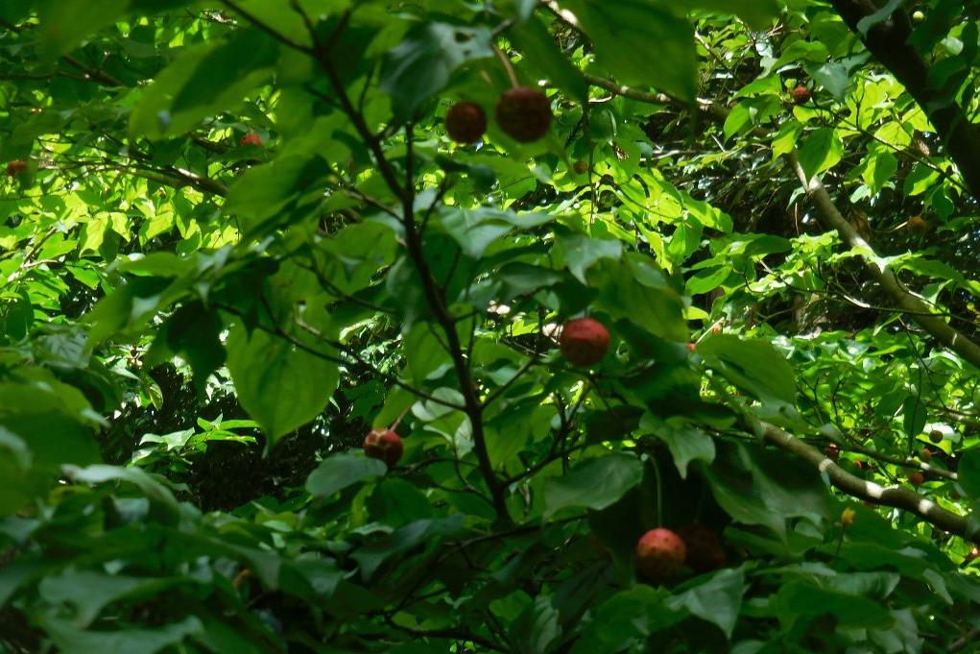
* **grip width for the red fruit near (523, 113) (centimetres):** 2.2
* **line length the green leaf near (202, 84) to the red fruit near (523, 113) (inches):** 4.9
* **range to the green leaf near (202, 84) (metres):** 0.583
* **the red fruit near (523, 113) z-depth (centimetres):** 61.1
